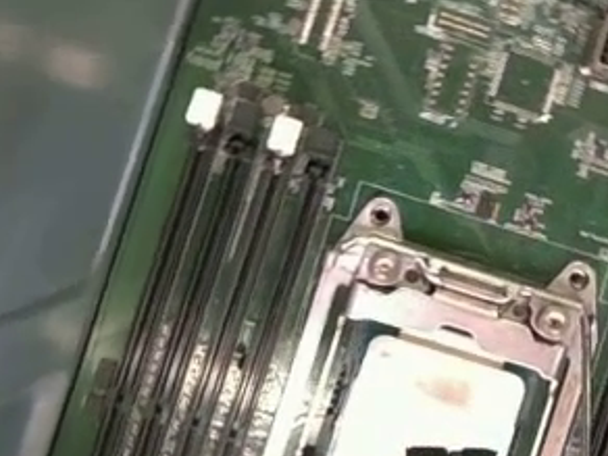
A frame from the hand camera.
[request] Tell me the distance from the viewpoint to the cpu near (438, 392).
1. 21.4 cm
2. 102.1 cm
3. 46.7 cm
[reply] 1.
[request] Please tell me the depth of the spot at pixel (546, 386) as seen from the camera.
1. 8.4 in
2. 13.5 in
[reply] 1.
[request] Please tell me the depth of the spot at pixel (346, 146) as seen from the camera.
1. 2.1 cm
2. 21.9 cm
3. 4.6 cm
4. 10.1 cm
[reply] 2.
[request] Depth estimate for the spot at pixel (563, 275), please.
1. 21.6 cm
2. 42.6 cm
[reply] 1.
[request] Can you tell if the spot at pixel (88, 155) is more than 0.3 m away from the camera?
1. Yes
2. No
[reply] 2.
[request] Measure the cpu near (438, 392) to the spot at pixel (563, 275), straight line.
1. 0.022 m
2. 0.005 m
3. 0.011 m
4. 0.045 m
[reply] 4.
